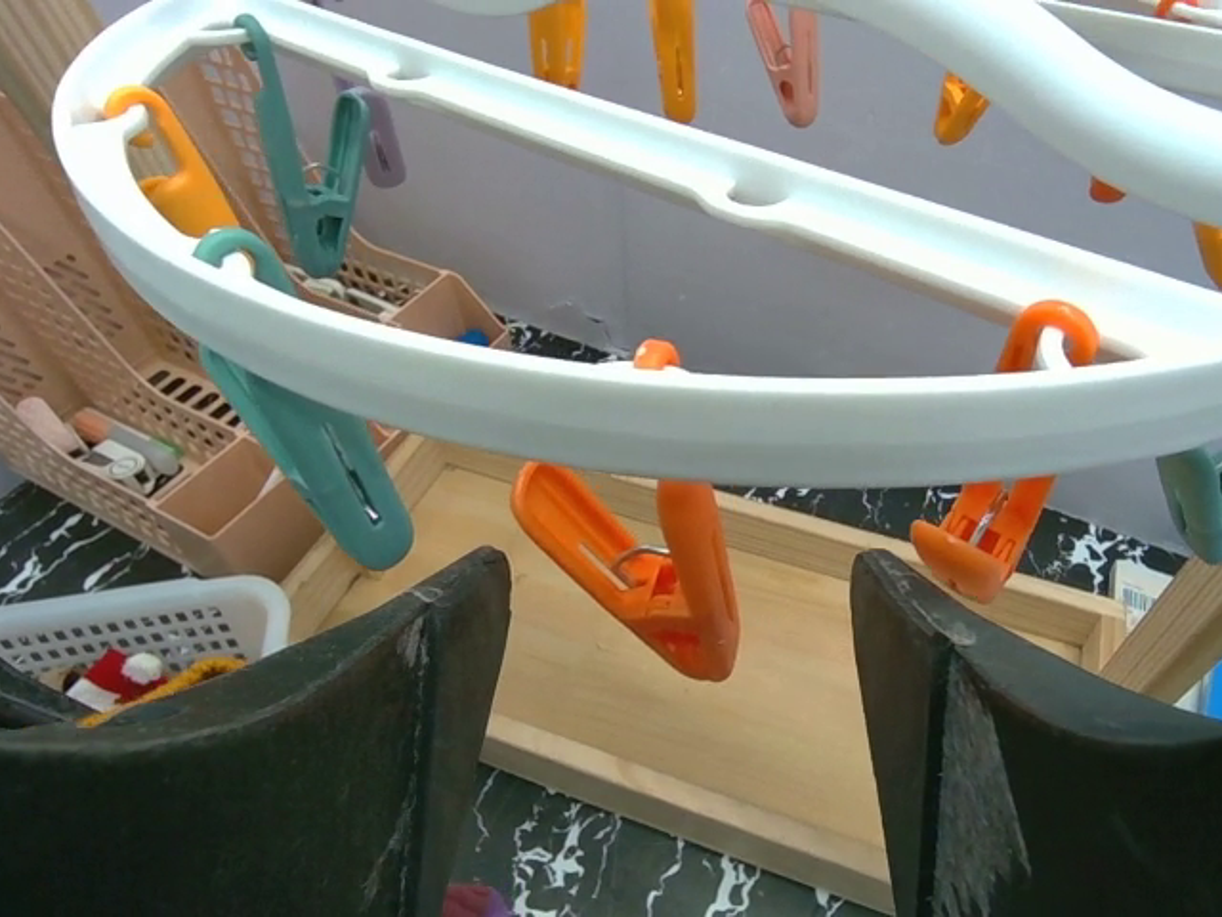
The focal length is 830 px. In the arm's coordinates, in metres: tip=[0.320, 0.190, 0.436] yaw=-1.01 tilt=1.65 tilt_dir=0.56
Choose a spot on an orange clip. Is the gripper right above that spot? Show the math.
Orange clip: at (665, 591)
Going straight down, the gripper lands at: (675, 564)
Gap right in the image ~ -0.001 m
Gap up in the image ~ -0.008 m
Image right, in the arm's axes = (cos(yaw), sin(yaw)) = (cos(-1.01), sin(-1.01)) = (0.532, -0.847)
Image up, in the arm's axes = (-sin(yaw), cos(yaw)) = (0.847, 0.532)
Move = gap right * image right + gap up * image up = -0.001 * (0.532, -0.847) + (-0.008) * (0.847, 0.532) = (-0.007, -0.003) m
Goal = tip + move = (0.320, 0.190) + (-0.007, -0.003) = (0.313, 0.187) m
Length of the move = sqrt((-0.007)**2 + (-0.003)**2) = 0.008 m
Lined up (within 0.02 m)? 0.008 < 0.02, so yes
